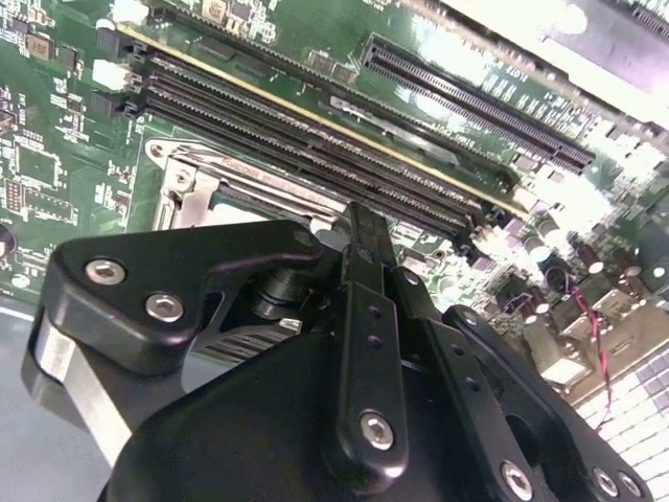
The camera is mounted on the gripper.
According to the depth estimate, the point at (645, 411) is 16.3 centimeters from the camera.
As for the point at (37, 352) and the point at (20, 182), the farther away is the point at (20, 182).
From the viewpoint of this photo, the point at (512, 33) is 7.2 centimeters away.
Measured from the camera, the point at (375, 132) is 13.4 centimeters away.
